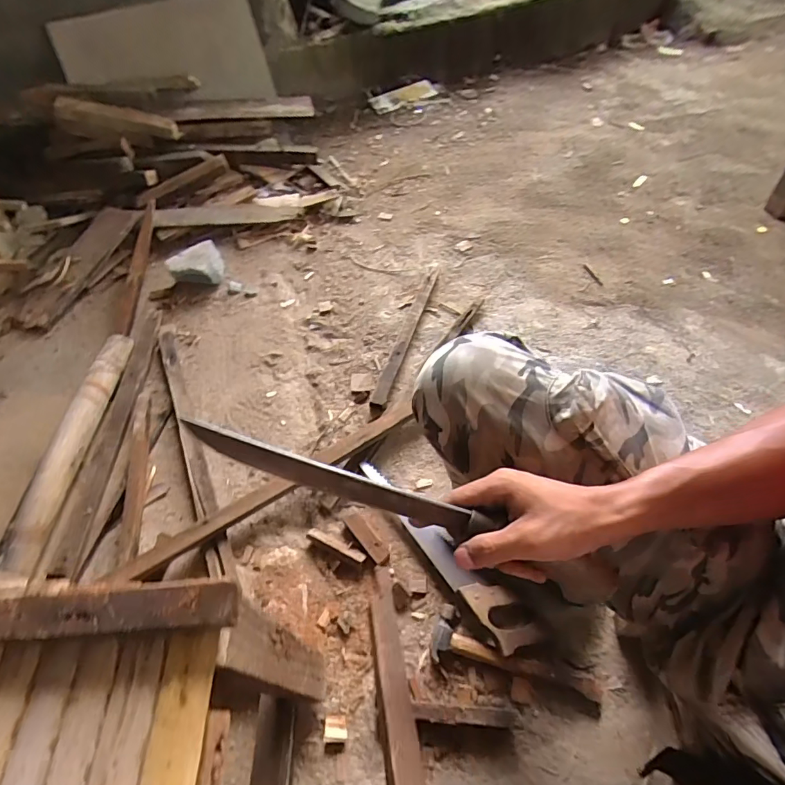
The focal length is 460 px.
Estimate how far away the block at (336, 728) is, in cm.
64.6
